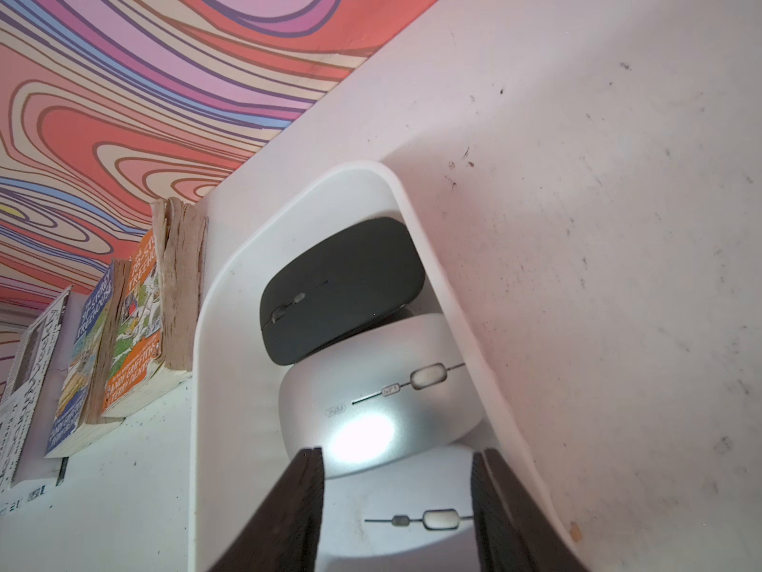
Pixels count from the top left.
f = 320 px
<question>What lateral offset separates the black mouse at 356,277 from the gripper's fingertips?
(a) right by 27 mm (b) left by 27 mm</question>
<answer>(b) left by 27 mm</answer>
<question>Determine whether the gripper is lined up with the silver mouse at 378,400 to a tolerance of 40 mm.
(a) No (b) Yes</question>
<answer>(b) Yes</answer>
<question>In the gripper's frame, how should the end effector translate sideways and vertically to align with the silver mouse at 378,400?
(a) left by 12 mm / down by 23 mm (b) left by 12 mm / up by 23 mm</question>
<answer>(a) left by 12 mm / down by 23 mm</answer>
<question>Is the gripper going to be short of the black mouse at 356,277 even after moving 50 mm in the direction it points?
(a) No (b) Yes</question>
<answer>(b) Yes</answer>
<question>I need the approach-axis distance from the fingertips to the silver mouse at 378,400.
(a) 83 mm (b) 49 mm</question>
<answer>(b) 49 mm</answer>
